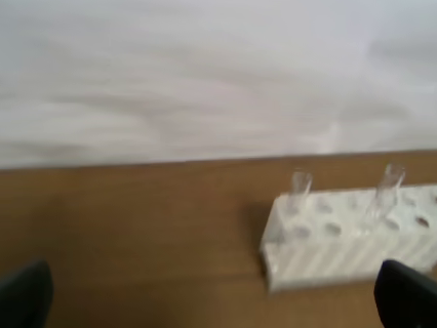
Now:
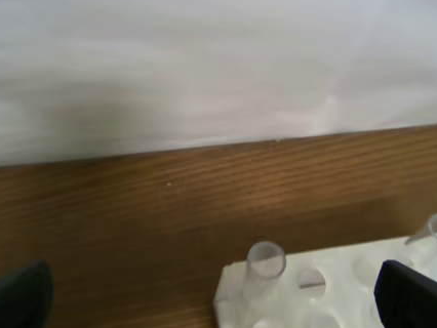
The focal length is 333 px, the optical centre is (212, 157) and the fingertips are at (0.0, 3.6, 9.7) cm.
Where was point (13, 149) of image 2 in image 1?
[126, 151]
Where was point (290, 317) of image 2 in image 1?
[314, 222]
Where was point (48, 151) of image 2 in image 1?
[147, 155]
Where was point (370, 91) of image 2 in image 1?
[360, 122]
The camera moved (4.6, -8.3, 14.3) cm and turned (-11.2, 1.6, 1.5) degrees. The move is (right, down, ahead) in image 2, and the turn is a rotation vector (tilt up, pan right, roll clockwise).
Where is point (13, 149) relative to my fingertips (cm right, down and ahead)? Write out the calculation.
Match in image 1: (126, 151)
Lens distortion: small
Corrected for the turn = (126, 151) rotated by (11.2, -1.6, -1.5) degrees = (113, 87)
Shift in x = 113 − 13 = 100 px
Pixels from centre = 113 − 212 = -99 px
Depth = (focal length × move right − pixels from centre × move ahead) ÷ shift = (333 × 4.6 − (-99) × 14.3) ÷ 100 = (1531.8 − (-1415.7)) ÷ 100 = 2947.5 ÷ 100 = 29.5 cm
Right of the camera = (x − centre x) × depth ÷ focal length = (13 − 212) × 29.5 ÷ 333 = -17.6 cm
Down from the camera = (y − centre y) × depth ÷ focal length = (149 − 157) × 29.5 ÷ 333 = -0.7 cm
Offset = (right, down, depth) − fingertips = (-17.6, -0.7, 29.5) − (0.0, 3.6, 9.7) = (-17.6, -4.3, 19.8) cm
Between the fingers? no
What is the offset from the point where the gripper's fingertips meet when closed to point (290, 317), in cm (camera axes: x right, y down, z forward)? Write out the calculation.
Match in image 1: (314, 222)
Lens distortion: small
Corrected for the turn = (314, 222) rotated by (11.2, -1.6, -1.5) degrees = (303, 153)
Shift in y = 153 − 317 = -164 px
Pixels from centre = 153 − 157 = -4 px
Depth = (focal length × move down − pixels from centre × move ahead) ÷ shift = (333 × (-8.3) − (-4) × 14.3) ÷ (-164) = (-2763.9 − (-57.2)) ÷ (-164) = -2706.7 ÷ (-164) = 16.5 cm
Right of the camera = (x − centre x) × depth ÷ focal length = (290 − 212) × 16.5 ÷ 333 = 3.9 cm
Down from the camera = (y − centre y) × depth ÷ focal length = (317 − 157) × 16.5 ÷ 333 = 7.9 cm
Offset = (right, down, depth) − fingertips = (3.9, 7.9, 16.5) − (0.0, 3.6, 9.7) = (3.9, 4.3, 6.8) cm
Between the fingers? no
